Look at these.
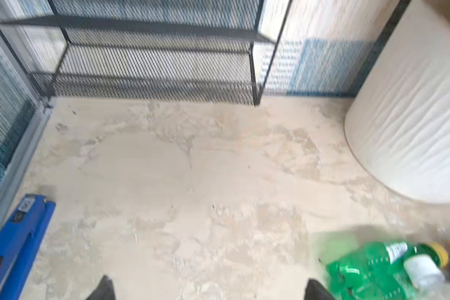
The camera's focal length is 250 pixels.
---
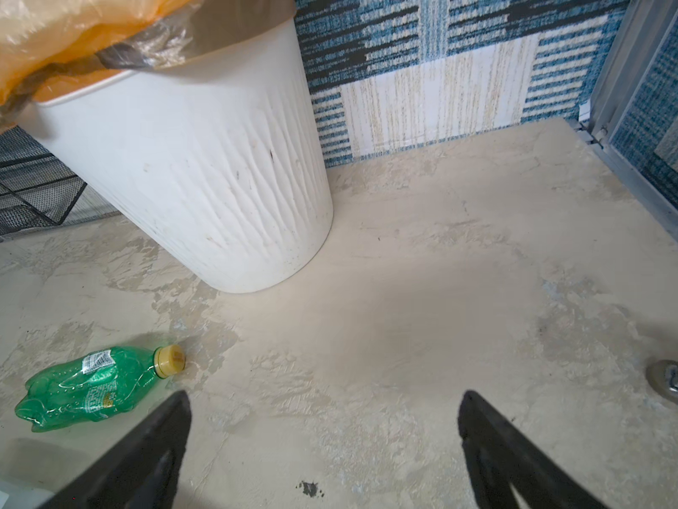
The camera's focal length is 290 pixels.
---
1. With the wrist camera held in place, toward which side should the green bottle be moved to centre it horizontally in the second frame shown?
Right.
